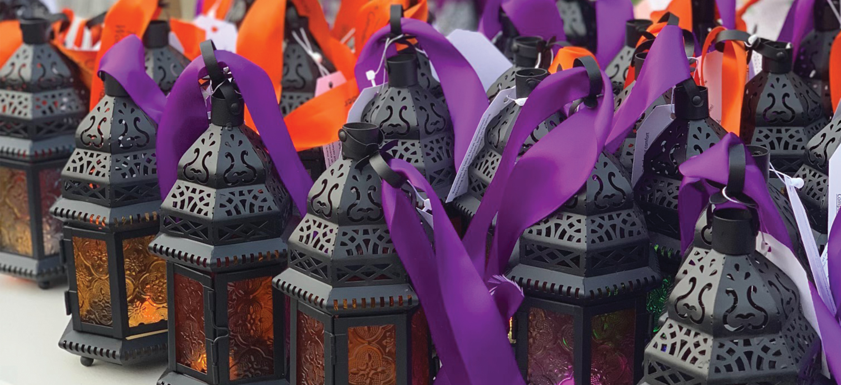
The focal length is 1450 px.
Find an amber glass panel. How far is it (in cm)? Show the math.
Pixel: (250, 328)
Edge pixels: (250, 377), (251, 278)
Apparent span = √((251 - 250)² + (377 - 278)²) = 99 px
True span ≈ 5.2 cm
Depth = focal length · true span / apparent span = 1450 · 5.2 / 99 = 76.2 cm
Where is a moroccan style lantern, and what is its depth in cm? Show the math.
Pixel: (112, 236)
Edge pixels: (109, 75), (114, 362)
Apparent span = √((114 - 109)² + (362 - 75)²) = 287 px
True span ≈ 16.1 cm
Depth = focal length · true span / apparent span = 1450 · 16.1 / 287 = 81.3 cm
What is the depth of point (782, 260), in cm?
65.0
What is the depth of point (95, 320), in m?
0.822
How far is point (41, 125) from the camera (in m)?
0.911
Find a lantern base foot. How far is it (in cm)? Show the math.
Pixel: (114, 347)
Edge pixels: (58, 343), (166, 350)
Apparent span = √((166 - 58)² + (350 - 343)²) = 108 px
True span ≈ 6.1 cm
Depth = focal length · true span / apparent span = 1450 · 6.1 / 108 = 81.9 cm
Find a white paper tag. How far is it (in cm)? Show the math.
Pixel: (479, 141)
Edge pixels: (447, 203), (508, 88)
Apparent span = √((508 - 447)² + (203 - 88)²) = 130 px
True span ≈ 6.9 cm
Depth = focal length · true span / apparent span = 1450 · 6.9 / 130 = 77.0 cm
